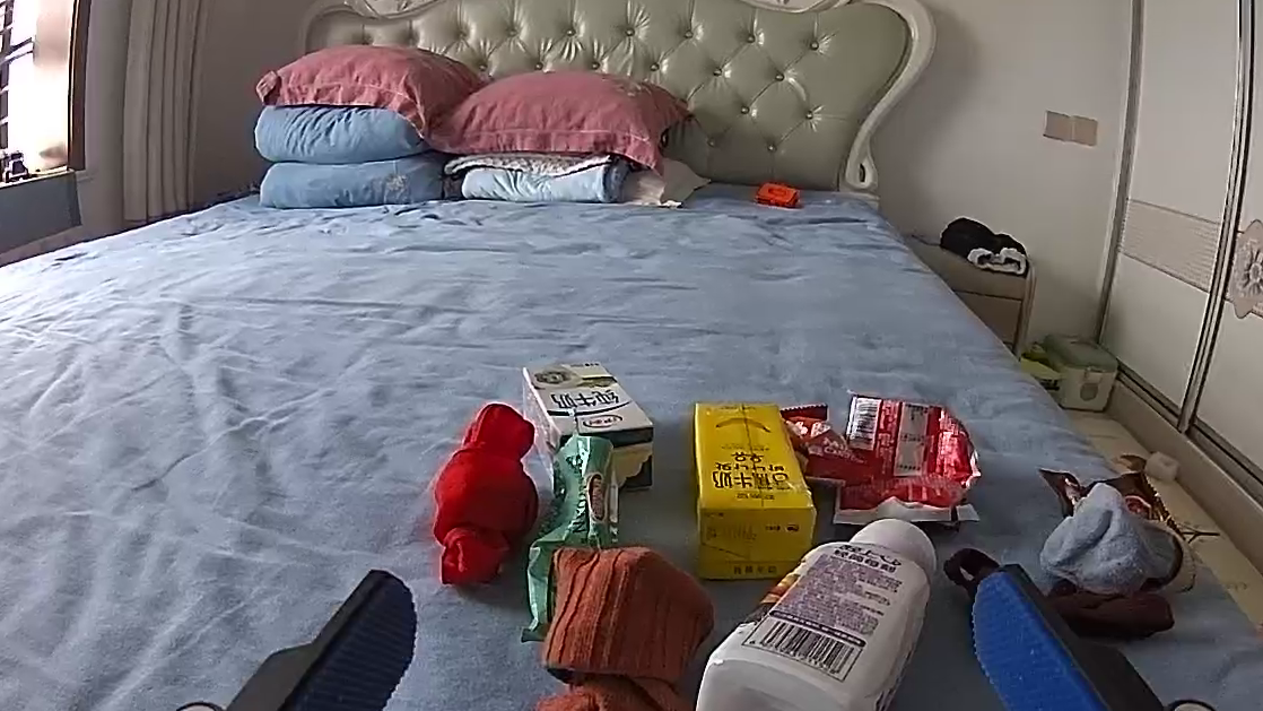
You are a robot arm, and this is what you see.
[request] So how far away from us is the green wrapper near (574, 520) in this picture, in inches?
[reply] It's about 10.9 in away.
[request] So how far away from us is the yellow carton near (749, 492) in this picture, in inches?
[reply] It's about 11.8 in away.
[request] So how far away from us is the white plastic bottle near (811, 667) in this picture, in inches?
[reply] It's about 6.8 in away.
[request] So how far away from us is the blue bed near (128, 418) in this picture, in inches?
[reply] It's about 15.4 in away.
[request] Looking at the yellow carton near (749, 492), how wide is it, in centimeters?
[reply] roughly 5.0 cm
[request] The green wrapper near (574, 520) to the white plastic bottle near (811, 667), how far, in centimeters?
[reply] I get 13.1 cm.
